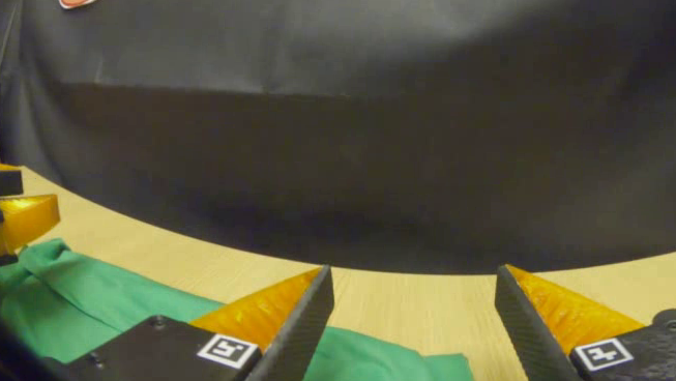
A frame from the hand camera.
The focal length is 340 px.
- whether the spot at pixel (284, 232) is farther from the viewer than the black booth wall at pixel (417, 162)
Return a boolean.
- True
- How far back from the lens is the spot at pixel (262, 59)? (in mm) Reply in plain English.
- The z-distance from the camera to the spot at pixel (262, 59) is 287 mm.
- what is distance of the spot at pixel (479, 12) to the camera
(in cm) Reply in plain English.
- The spot at pixel (479, 12) is at a depth of 22.0 cm.
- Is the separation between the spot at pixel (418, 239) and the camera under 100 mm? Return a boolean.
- False
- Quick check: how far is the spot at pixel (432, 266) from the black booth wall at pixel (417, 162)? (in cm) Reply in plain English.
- Going straight from the spot at pixel (432, 266) to the black booth wall at pixel (417, 162) covers 11.9 cm.
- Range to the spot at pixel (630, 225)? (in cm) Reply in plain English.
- The camera is separated from the spot at pixel (630, 225) by 23.7 cm.
